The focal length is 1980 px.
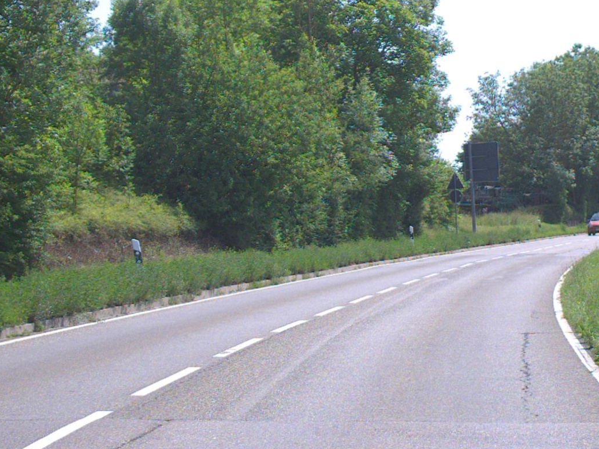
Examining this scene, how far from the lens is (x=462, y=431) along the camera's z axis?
13.6 meters

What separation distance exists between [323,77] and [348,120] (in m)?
6.67

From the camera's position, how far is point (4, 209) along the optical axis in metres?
38.6

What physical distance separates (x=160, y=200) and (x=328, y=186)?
16143 mm

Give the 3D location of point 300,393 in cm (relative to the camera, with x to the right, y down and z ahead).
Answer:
(0, 140, 1645)

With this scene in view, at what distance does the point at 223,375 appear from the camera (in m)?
18.0

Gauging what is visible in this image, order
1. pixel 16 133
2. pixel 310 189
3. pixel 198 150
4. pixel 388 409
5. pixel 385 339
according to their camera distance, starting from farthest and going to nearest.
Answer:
pixel 310 189
pixel 198 150
pixel 16 133
pixel 385 339
pixel 388 409

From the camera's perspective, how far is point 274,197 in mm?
63210

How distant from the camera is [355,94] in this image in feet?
252

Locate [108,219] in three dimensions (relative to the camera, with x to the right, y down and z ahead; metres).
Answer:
(-4.85, -0.14, 50.73)

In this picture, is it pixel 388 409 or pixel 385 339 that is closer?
pixel 388 409

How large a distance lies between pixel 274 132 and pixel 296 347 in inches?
1595

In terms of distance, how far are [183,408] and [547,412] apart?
2769mm

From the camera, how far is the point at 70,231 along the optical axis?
47.0m

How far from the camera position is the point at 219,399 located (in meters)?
15.7

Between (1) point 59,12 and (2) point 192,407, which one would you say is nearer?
(2) point 192,407

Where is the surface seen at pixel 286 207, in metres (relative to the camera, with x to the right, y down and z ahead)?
(-0.42, -0.56, 65.66)

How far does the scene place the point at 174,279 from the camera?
113 feet

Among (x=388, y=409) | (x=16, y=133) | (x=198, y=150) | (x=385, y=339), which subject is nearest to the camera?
(x=388, y=409)

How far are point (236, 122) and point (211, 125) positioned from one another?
1330mm

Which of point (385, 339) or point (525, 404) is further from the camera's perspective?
point (385, 339)

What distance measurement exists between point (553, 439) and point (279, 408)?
113 inches

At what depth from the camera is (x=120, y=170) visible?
186 feet
